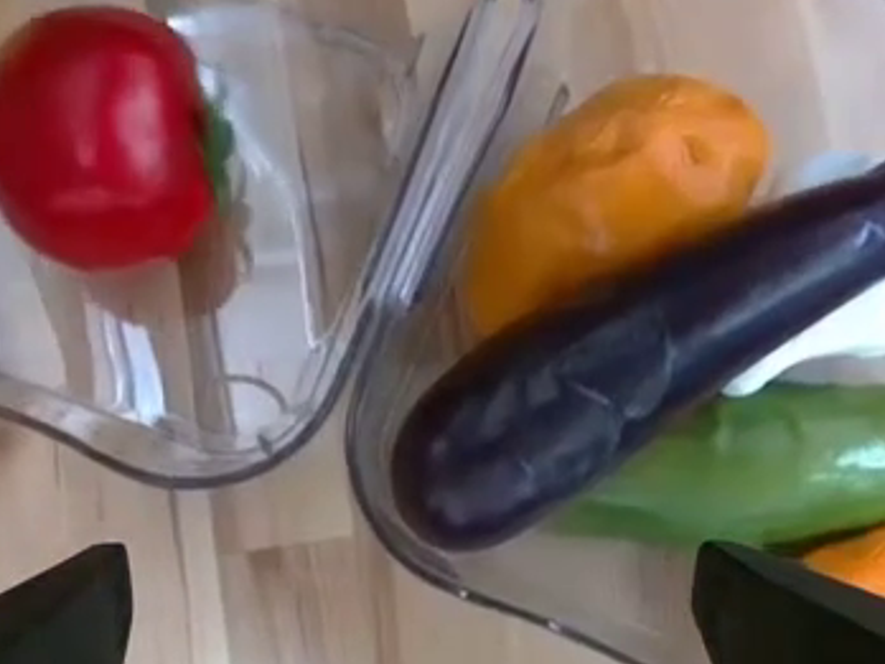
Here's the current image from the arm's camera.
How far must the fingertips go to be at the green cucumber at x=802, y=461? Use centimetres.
16.3 centimetres

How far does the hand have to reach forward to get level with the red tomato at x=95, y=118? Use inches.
5.1 inches

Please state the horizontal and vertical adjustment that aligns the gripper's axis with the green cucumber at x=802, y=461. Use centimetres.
right by 11.3 centimetres, down by 2.9 centimetres

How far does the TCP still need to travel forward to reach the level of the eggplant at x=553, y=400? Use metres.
0.084 metres

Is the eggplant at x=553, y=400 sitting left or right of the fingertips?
right

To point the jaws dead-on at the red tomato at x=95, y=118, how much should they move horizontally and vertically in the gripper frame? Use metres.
left by 0.076 metres, up by 0.059 metres

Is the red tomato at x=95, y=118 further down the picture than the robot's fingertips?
no

